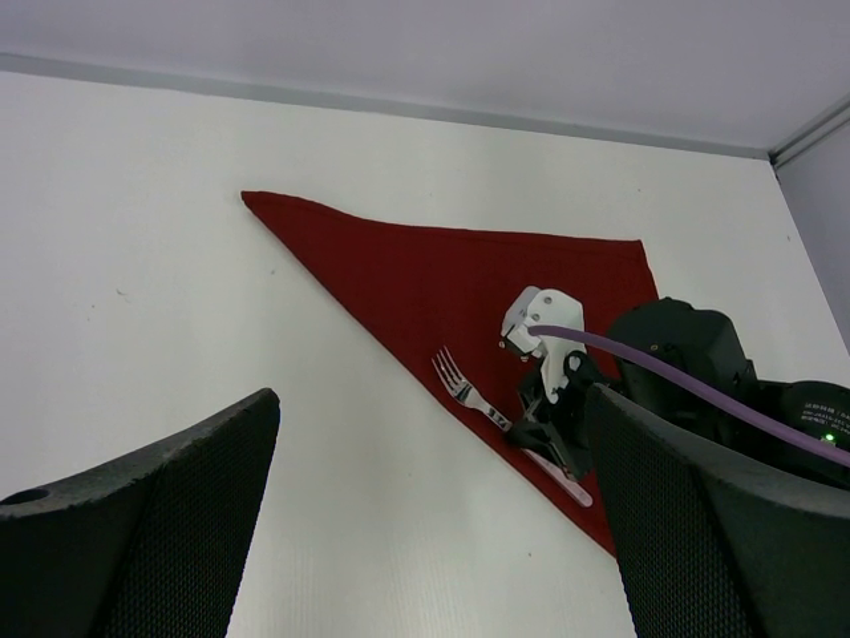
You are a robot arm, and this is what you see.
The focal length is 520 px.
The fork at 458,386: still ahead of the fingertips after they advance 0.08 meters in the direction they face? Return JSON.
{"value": true}
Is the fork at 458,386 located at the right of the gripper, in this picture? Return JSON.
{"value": true}
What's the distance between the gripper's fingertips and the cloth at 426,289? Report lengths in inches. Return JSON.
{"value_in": 15.8}
